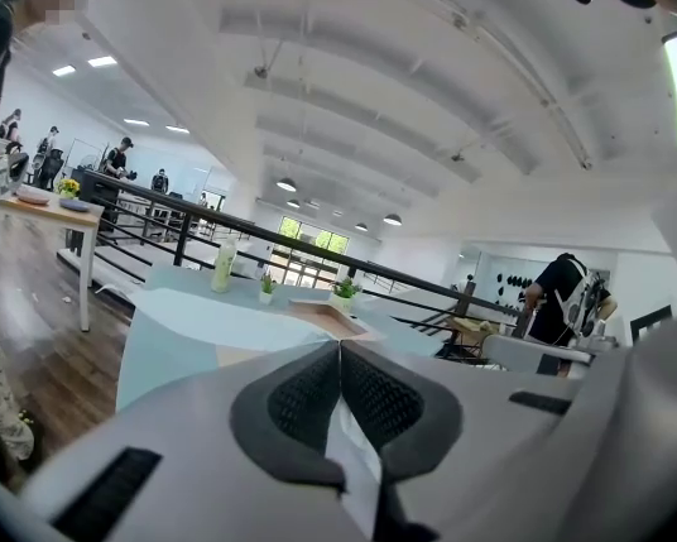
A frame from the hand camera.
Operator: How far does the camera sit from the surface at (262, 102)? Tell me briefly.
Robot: Approximately 3.15 m.
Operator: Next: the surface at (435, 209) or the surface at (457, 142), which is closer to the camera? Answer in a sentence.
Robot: The surface at (457, 142) is closest.
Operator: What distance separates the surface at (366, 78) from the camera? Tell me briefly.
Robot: Close to 2.11 m.
